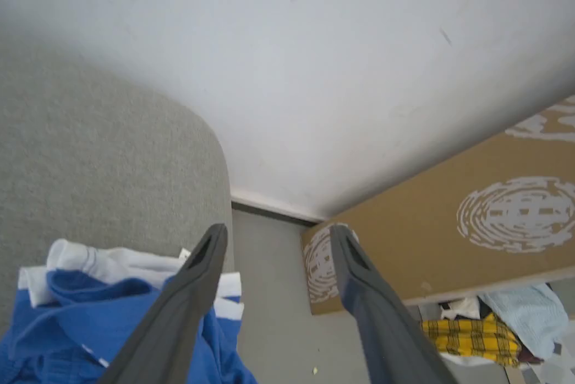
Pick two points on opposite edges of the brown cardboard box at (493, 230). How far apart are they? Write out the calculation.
True span ~ 23.4 cm
Edges: (455, 156), (520, 284)
Apparent span = sqrt((520 - 455)**2 + (284 - 156)**2) = 144 px
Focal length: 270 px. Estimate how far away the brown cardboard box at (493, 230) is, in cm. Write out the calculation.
Distance from the camera = focal length * true span / apparent span = 270 * 23.4 / 144 = 43.9 cm
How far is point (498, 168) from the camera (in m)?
0.445
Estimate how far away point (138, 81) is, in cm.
40.3
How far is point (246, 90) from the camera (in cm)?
43.3
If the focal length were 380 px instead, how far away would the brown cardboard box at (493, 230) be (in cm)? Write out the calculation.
Distance from the camera = focal length * true span / apparent span = 380 * 23.4 / 144 = 61.8 cm
